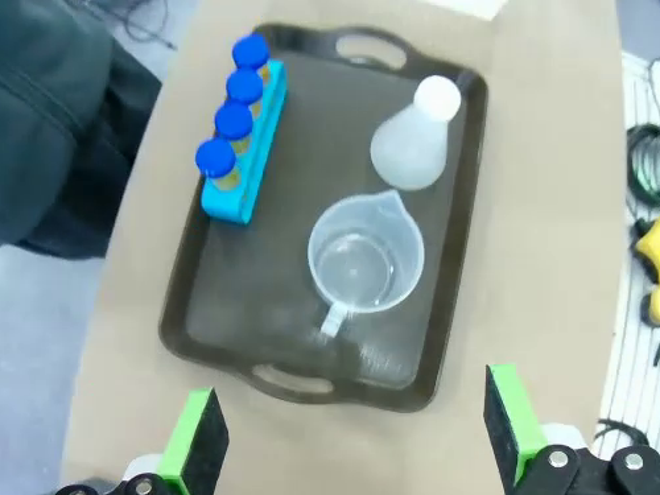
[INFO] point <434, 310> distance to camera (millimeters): 494
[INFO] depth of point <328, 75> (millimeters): 542
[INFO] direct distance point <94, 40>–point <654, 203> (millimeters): 853
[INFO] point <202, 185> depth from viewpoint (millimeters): 481
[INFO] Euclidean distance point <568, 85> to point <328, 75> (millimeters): 322
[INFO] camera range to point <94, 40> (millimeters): 501
